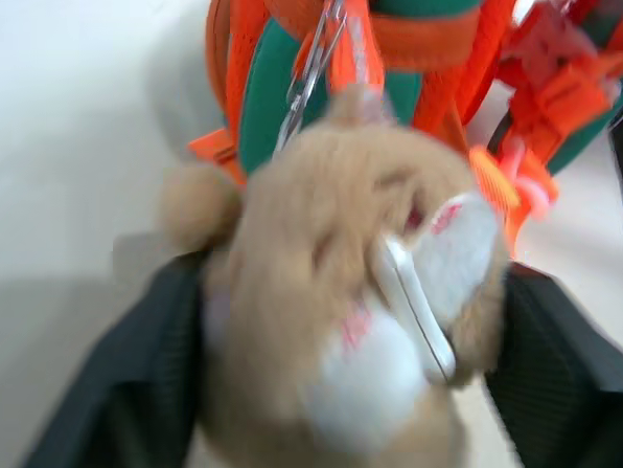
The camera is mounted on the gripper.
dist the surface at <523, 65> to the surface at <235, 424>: 177 mm.
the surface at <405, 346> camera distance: 67 mm.
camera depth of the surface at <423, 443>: 68 mm.
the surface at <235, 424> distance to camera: 67 mm.
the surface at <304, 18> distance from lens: 104 mm.
